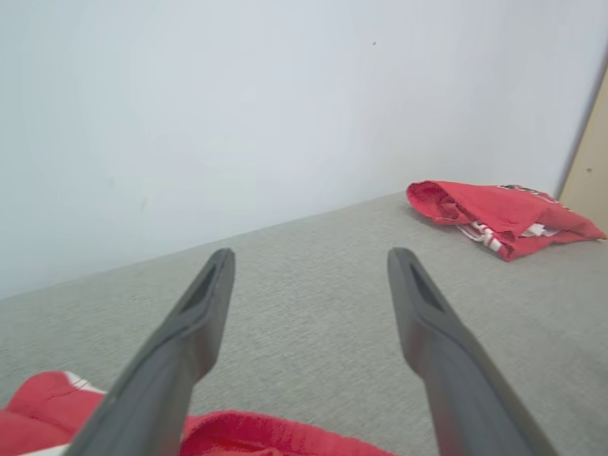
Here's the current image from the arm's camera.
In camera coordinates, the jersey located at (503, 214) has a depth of 16.9 inches.
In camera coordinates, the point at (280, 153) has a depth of 23.7 inches.
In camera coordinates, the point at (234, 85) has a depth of 20.7 inches.
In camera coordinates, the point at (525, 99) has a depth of 36.1 inches.
